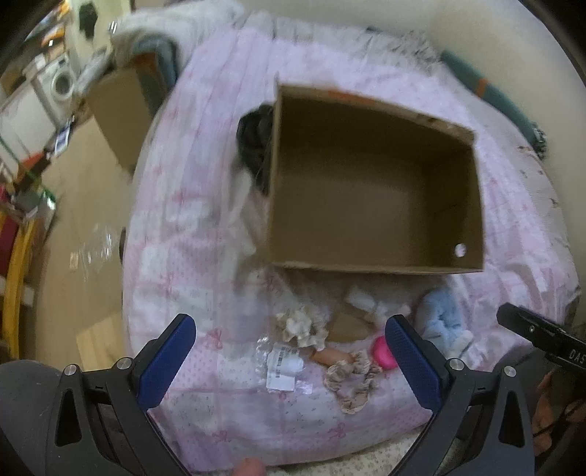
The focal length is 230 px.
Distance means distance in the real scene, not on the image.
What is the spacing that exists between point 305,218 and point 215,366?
8.54 inches

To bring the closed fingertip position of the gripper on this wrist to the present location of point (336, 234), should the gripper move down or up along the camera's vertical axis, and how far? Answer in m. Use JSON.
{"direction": "up", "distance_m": 0.054}

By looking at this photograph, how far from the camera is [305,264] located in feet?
0.670

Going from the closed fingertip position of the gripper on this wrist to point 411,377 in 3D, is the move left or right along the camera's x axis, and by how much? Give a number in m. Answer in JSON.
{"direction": "right", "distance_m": 0.051}

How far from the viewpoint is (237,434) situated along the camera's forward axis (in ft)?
0.599

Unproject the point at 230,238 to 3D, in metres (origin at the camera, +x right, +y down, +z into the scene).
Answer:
(-0.079, -0.014, 0.288)

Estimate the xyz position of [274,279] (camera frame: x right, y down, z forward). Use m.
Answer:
(-0.020, 0.037, 0.271)

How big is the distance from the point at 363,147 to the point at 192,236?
0.903 feet

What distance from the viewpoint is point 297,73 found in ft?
1.723

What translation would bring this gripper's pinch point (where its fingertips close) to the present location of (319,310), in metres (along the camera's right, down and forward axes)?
(0.035, 0.039, 0.132)

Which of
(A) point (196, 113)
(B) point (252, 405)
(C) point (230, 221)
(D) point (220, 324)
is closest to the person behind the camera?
(B) point (252, 405)

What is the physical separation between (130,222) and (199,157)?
16.1 cm

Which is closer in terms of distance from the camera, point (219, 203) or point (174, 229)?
point (174, 229)

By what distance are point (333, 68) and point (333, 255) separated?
606 millimetres

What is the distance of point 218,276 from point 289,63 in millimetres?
715

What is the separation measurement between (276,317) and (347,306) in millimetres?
86

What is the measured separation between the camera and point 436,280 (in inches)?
11.31

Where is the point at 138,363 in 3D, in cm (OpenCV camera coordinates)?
(-5.7, 4.3, 6.2)

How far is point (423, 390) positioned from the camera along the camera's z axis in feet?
0.203

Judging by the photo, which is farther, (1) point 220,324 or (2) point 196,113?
(2) point 196,113

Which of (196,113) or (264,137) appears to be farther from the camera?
(196,113)

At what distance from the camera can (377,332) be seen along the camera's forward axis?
0.857 feet

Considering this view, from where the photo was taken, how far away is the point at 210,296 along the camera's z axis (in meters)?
0.253

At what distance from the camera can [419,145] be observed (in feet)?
0.867

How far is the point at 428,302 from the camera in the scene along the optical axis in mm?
244

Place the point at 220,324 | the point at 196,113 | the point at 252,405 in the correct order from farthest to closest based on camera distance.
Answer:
the point at 196,113 > the point at 220,324 > the point at 252,405

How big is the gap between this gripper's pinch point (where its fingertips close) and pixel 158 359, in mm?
81
